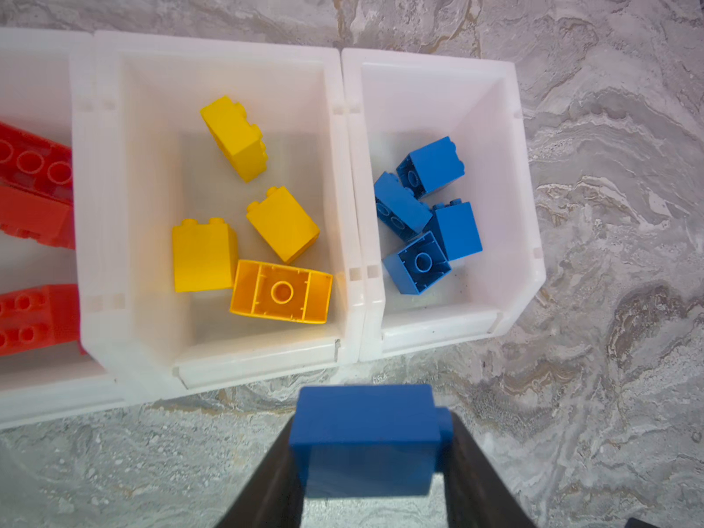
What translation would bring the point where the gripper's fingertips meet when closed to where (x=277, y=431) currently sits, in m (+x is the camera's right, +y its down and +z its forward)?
(-0.061, 0.066, 0.132)

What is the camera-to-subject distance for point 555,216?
0.278m

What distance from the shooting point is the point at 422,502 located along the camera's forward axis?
23.8cm

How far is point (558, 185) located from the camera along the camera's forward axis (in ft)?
0.924

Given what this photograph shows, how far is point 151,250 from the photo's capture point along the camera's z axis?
6.54 inches

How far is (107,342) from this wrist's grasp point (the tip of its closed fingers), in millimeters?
128

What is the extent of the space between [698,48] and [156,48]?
1.902 feet

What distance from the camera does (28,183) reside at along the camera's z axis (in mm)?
196

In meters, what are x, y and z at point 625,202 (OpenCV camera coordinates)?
(0.295, -0.062, 0.293)

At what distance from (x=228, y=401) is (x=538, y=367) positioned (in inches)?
10.42

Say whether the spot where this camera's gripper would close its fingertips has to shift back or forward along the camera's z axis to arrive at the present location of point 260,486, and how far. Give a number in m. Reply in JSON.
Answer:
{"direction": "back", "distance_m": 0.027}

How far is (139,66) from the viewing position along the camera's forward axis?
0.160 metres

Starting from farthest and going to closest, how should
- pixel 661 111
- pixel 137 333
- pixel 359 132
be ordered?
pixel 661 111 > pixel 359 132 > pixel 137 333

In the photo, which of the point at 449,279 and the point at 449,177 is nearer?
the point at 449,177

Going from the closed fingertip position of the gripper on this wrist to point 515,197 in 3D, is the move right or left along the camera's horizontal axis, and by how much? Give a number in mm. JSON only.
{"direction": "right", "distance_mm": 103}

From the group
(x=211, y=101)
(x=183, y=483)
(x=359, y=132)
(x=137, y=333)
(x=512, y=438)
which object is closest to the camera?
(x=137, y=333)

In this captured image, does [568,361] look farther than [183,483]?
Yes

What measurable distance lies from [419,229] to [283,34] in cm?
19.0

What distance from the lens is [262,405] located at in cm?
22.7

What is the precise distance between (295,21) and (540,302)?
1.049 ft

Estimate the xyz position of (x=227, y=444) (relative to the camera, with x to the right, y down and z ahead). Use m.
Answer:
(-0.087, 0.119, 0.221)

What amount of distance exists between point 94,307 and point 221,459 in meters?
0.136

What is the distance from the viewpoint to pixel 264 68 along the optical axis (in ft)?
0.559

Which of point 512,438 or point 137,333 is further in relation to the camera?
point 512,438

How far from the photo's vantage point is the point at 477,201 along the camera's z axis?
231mm

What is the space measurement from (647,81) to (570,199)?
7.32 inches

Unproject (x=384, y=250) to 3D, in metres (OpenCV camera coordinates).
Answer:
(0.029, -0.011, 0.246)
